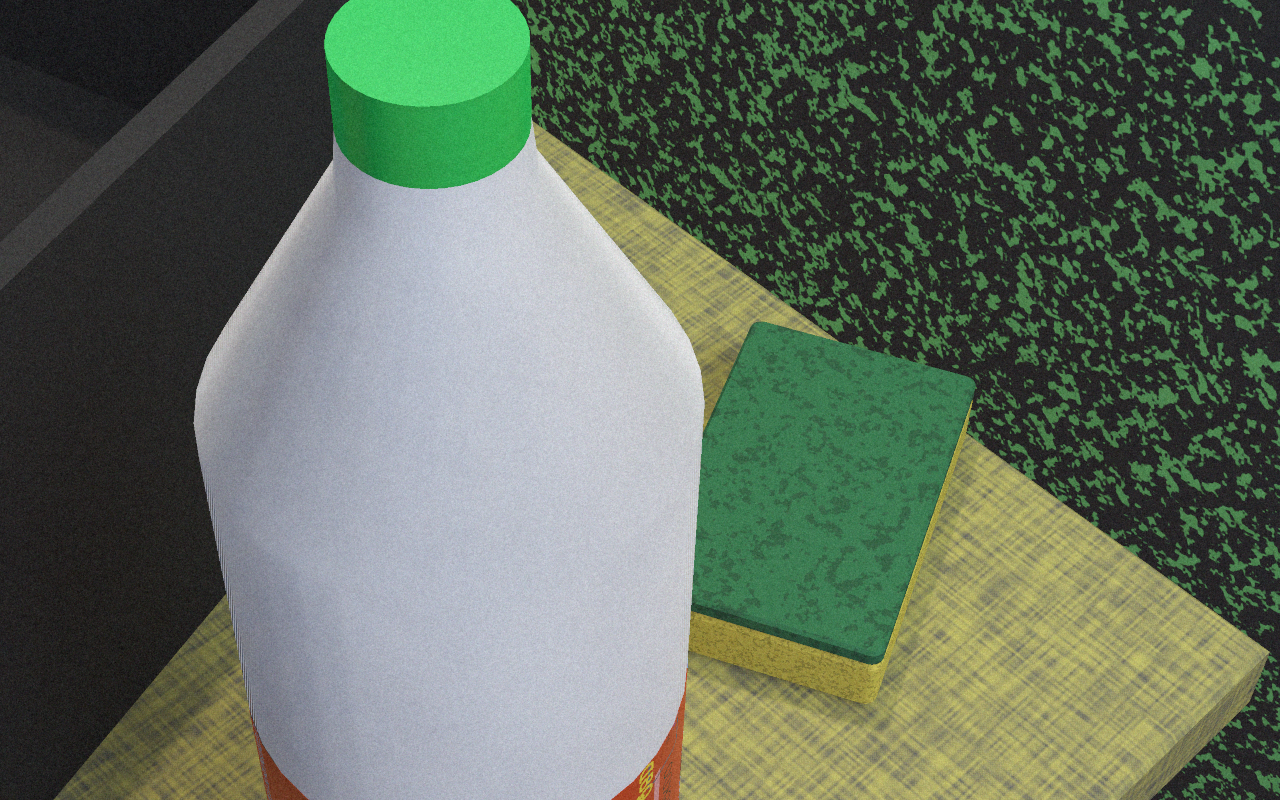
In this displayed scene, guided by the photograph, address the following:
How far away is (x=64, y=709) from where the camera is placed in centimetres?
57.4

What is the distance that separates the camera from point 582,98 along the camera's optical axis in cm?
98.9

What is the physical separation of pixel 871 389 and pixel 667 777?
24.4cm

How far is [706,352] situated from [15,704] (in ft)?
0.83

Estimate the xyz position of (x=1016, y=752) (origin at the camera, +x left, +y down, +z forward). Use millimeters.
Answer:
(-105, 98, 604)

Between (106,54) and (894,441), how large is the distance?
31.4 centimetres

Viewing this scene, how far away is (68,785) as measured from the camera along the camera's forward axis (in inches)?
23.25

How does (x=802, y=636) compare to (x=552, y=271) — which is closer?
(x=552, y=271)

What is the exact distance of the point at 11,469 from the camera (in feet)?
1.67

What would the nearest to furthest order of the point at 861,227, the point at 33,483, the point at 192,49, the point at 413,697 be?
1. the point at 413,697
2. the point at 33,483
3. the point at 192,49
4. the point at 861,227

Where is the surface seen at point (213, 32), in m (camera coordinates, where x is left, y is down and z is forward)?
(0.141, -0.122, 0.720)

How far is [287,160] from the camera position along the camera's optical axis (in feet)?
1.87

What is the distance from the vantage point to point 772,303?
71.8cm

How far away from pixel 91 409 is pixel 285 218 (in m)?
0.08

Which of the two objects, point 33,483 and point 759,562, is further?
point 759,562

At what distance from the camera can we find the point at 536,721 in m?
0.38

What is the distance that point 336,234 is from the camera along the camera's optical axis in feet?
1.09
